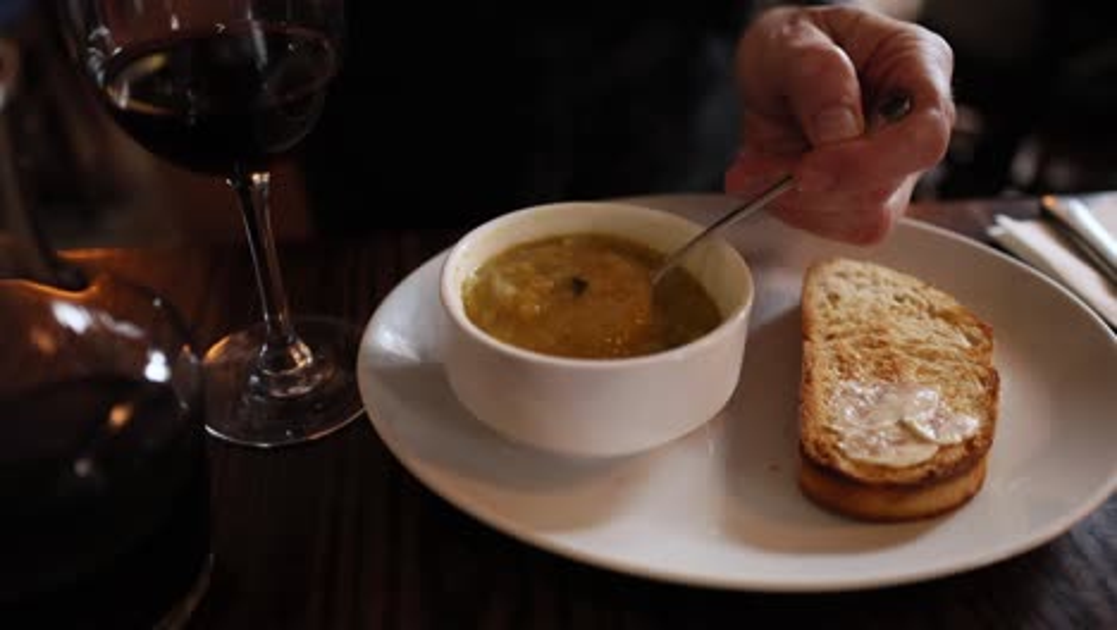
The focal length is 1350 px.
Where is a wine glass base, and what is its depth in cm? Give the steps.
Position in the image: (292, 411)
Edges: (206, 409), (354, 368)
Span in the image = √((354 - 206)² + (409 - 368)²) = 154 px
Physical span ≈ 6.0 cm
Depth = focal length × physical span / span in the image = 1350 × 6.0 / 154 = 52.6 cm
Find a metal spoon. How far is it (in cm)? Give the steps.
Position in the image: (774, 189)
Edges: (652, 275), (910, 96)
Span in the image = √((910 - 652)² + (275 - 96)²) = 314 px
Physical span ≈ 12.7 cm
Depth = focal length × physical span / span in the image = 1350 × 12.7 / 314 = 54.6 cm
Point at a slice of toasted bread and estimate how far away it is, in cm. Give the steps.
Position in the image: (891, 394)
Edges: (869, 263), (912, 519)
Span in the image = √((912 - 869)² + (519 - 263)²) = 260 px
Physical span ≈ 9.5 cm
Depth = focal length × physical span / span in the image = 1350 × 9.5 / 260 = 49.3 cm
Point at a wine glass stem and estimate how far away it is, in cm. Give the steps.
Position in the image: (280, 330)
Edges: (247, 170), (292, 394)
Span in the image = √((292 - 247)² + (394 - 170)²) = 228 px
Physical span ≈ 9.2 cm
Depth = focal length × physical span / span in the image = 1350 × 9.2 / 228 = 54.5 cm
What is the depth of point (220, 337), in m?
0.576
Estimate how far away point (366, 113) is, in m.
0.732
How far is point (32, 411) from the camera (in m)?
0.421
